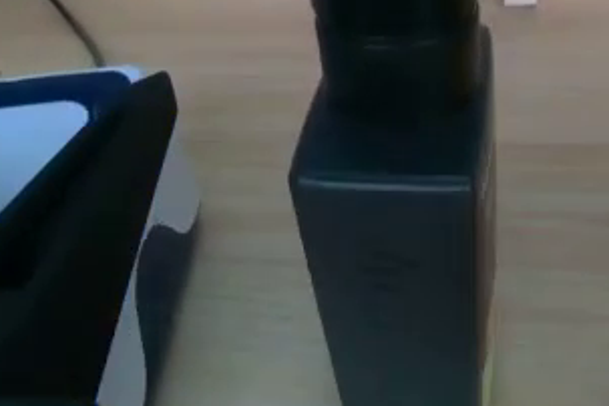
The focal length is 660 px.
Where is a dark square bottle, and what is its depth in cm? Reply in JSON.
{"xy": [392, 240], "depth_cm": 11.3}
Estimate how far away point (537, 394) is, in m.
0.182
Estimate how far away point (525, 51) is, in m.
0.319
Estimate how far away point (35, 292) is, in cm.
7.4
